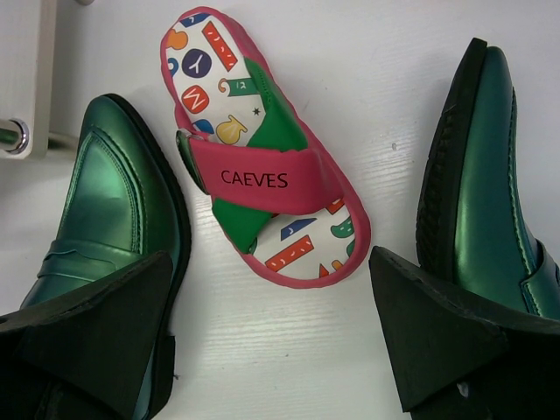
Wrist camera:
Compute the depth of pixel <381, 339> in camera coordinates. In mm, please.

288 mm

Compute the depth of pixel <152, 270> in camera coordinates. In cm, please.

13 cm

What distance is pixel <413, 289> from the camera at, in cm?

10 cm

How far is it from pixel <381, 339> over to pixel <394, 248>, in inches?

3 in

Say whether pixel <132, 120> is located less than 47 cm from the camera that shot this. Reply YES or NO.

YES

